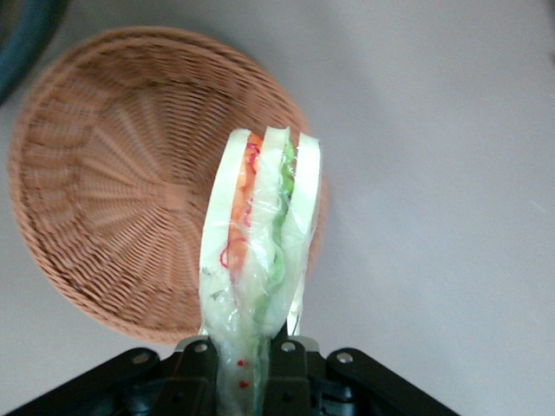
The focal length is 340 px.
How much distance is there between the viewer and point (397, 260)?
0.361 metres

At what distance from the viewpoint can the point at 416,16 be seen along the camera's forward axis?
0.304 m

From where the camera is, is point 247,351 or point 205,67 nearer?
point 247,351

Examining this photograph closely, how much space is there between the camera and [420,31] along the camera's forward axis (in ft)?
1.005

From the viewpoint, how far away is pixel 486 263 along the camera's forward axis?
0.355 meters

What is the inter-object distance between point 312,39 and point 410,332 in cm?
32.8

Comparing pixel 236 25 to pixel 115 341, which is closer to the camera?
pixel 236 25

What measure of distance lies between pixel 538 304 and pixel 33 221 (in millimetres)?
530

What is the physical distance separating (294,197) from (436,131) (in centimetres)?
23.6

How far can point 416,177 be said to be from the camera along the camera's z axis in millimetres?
338

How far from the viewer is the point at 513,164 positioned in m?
0.329

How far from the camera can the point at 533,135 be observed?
32.2cm

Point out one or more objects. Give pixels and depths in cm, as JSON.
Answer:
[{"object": "empty basket", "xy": [114, 172], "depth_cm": 34.4}, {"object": "sandwich", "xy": [261, 234], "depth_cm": 14.1}]

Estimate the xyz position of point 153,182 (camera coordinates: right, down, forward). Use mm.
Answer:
(-129, -31, 343)

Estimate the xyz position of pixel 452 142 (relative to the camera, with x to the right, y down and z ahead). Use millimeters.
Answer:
(169, -69, 328)

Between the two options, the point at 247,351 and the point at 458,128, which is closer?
the point at 247,351

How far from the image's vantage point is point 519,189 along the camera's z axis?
0.335 meters

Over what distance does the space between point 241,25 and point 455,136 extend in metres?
0.231
